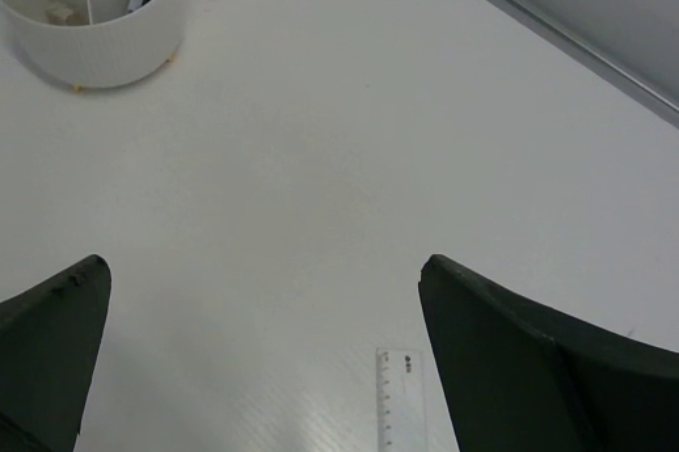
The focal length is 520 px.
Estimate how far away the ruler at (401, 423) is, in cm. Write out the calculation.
Physical size ≈ 3.2 cm
Opposite edges: (379, 424), (425, 423)
Size in pixels = √((425 - 379)² + (424 - 423)²) = 46 px
Depth = focal length × physical size / size in pixels = 520 × 3.2 / 46 = 36.2 cm
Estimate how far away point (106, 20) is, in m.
0.429
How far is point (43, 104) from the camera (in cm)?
45.4
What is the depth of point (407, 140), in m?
0.459
